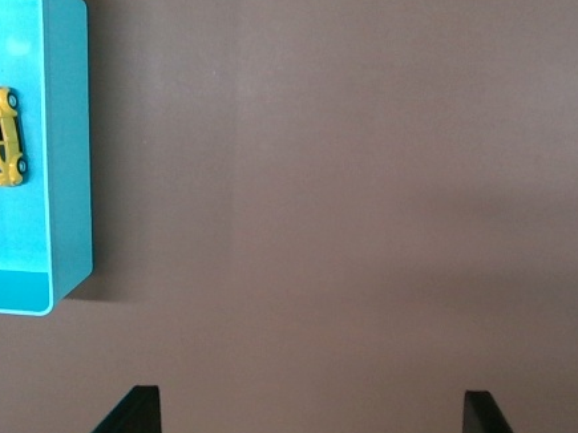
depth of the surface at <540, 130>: 53.1 cm
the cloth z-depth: not found
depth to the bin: 54.0 cm
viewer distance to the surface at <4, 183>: 58.5 cm
